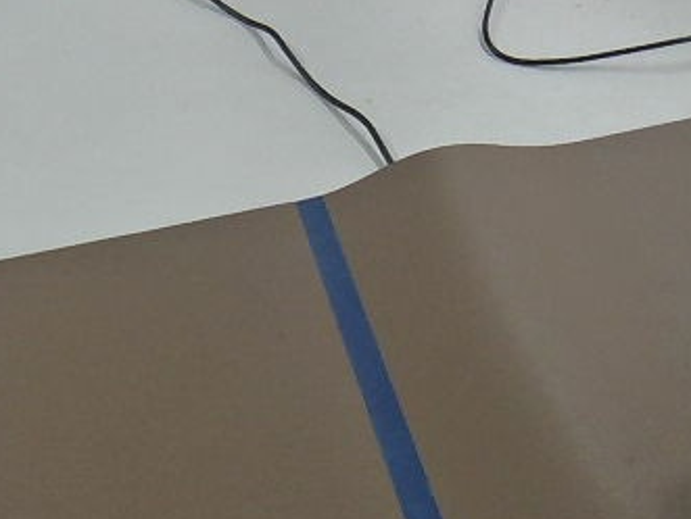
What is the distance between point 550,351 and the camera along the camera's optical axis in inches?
12.20

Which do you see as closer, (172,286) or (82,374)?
(82,374)

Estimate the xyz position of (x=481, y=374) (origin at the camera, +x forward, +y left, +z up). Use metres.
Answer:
(0.304, -0.042, -0.036)

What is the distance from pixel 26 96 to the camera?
22.19 inches

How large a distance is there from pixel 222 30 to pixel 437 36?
0.426ft

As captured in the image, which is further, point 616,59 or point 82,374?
point 616,59

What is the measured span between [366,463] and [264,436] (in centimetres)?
3.2

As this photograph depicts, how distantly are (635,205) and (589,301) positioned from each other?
4.9cm

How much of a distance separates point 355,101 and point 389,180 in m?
0.212

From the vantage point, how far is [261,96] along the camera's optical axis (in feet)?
1.844

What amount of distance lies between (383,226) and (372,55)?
265mm

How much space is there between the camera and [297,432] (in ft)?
0.956

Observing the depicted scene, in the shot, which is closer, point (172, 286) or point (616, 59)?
point (172, 286)

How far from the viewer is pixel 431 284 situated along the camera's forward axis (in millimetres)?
328

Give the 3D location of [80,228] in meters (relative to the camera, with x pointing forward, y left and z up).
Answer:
(0.492, 0.134, 0.016)

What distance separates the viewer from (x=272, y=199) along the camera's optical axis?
50.6 cm

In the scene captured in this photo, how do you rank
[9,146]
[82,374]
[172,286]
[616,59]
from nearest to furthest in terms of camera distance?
1. [82,374]
2. [172,286]
3. [9,146]
4. [616,59]

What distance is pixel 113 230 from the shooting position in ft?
1.611

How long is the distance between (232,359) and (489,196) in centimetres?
11.1

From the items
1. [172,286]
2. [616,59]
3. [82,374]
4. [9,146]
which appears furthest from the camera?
[616,59]

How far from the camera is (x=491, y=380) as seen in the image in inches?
11.92

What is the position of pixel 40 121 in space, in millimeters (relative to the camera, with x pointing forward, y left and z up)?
(549, 171, 77)

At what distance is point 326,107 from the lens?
0.556 m
